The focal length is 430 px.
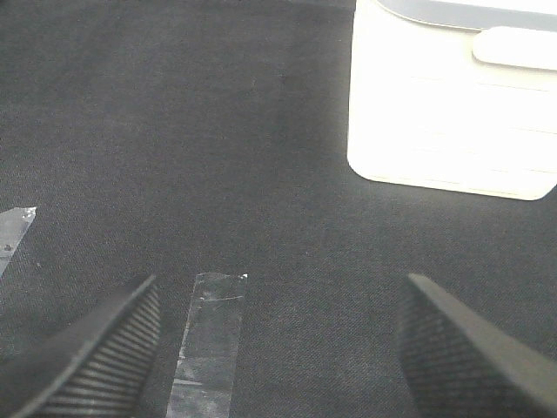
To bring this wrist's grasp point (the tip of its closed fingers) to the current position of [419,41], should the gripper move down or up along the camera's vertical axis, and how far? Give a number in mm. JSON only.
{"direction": "up", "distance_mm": 142}

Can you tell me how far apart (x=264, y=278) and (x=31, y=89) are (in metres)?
0.384

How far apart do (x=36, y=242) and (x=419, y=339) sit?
39.4cm

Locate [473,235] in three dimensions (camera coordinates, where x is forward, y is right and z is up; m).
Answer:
(0.428, 0.190, -0.041)

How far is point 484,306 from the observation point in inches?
15.03

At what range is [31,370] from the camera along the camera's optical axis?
0.237ft

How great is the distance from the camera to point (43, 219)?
0.421 meters

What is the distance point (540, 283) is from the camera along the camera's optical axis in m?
0.398

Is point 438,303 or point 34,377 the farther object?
point 438,303

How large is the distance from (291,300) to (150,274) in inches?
5.00

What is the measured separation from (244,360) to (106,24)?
521 millimetres

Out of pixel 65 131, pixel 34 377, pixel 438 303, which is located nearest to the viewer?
pixel 34 377

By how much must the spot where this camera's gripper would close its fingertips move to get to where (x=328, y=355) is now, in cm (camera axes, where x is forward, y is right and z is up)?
(23.0, 4.0, -9.8)

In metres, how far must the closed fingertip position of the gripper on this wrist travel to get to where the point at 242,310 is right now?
0.261

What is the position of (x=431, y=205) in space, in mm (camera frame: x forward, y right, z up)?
(450, 157, -12)

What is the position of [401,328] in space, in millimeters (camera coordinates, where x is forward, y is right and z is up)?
(118, 33, -36)

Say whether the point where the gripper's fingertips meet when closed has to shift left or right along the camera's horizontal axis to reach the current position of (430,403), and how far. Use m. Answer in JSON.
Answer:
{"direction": "right", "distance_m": 0.035}

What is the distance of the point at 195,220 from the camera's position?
426 millimetres

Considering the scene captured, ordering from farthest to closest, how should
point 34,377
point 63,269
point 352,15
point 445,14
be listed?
point 352,15 → point 63,269 → point 445,14 → point 34,377

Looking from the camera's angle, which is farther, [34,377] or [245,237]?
[245,237]

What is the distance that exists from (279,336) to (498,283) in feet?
0.669

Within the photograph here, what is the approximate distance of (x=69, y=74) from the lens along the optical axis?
22.04 inches

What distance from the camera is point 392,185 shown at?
1.522ft

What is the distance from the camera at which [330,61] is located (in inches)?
23.67

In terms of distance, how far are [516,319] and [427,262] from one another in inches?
3.29

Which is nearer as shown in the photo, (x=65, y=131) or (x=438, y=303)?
(x=438, y=303)

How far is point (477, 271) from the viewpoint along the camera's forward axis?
403 millimetres
